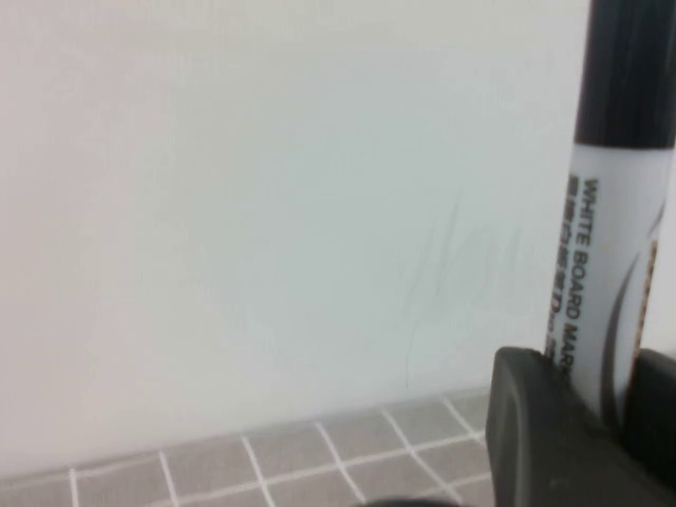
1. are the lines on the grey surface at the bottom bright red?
no, they're whitish
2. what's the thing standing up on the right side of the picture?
a whiteboard marker
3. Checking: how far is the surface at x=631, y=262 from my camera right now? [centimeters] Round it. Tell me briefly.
About 10 cm.
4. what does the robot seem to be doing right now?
it seems to be holding a marker upright in its gripper.
